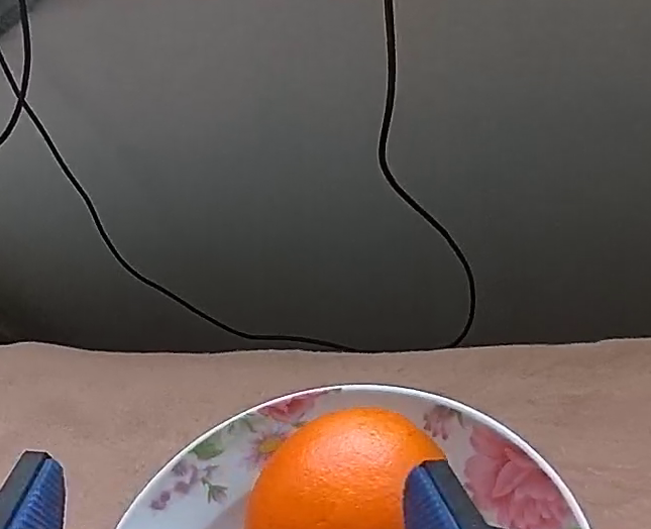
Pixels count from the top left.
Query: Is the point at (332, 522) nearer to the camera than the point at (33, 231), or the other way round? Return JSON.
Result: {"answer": "point at (332, 522)"}
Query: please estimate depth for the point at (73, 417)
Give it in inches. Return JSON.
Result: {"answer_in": 11.7}
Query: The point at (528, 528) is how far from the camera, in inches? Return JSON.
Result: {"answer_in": 7.2}
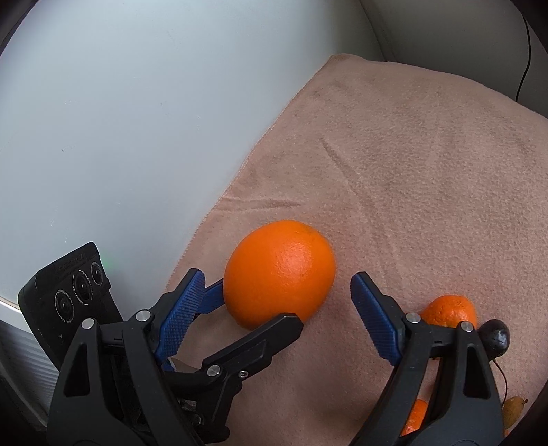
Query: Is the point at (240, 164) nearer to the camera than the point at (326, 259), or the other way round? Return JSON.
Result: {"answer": "point at (326, 259)"}
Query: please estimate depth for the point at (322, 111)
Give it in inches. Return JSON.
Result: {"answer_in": 7.6}
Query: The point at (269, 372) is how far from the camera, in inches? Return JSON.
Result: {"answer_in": 5.1}
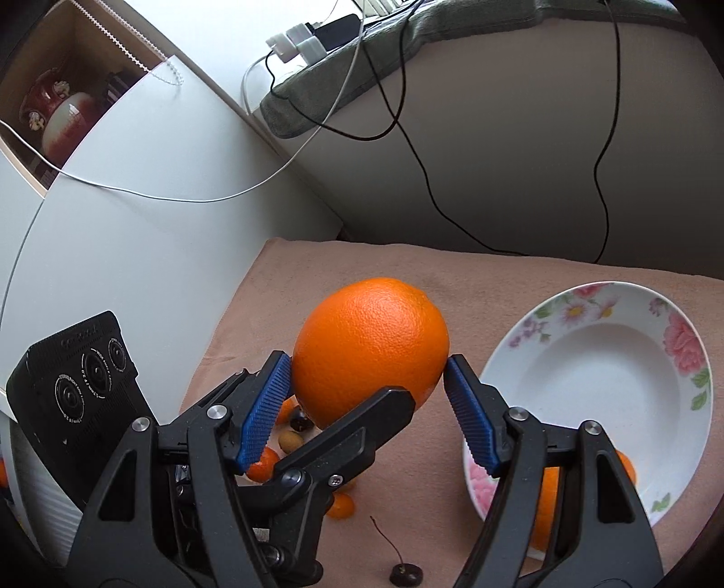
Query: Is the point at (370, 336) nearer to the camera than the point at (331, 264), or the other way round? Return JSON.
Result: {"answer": "point at (370, 336)"}
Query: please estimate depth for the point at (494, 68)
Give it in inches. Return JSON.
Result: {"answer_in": 7.2}
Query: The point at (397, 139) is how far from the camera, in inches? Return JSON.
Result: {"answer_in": 12.7}
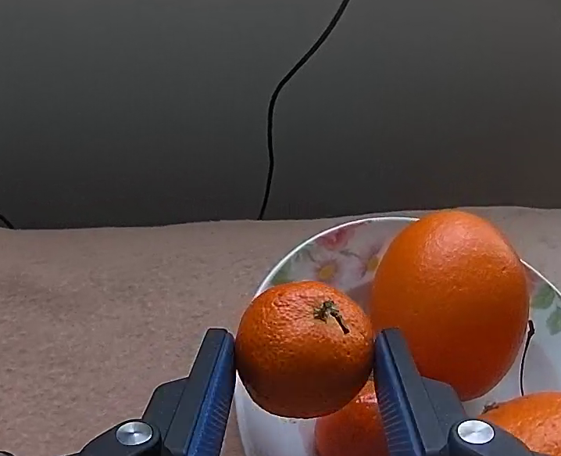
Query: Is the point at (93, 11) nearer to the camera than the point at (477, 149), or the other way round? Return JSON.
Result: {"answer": "point at (93, 11)"}
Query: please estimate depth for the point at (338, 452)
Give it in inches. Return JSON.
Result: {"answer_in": 5.7}
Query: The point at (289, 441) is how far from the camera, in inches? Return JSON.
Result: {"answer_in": 5.9}
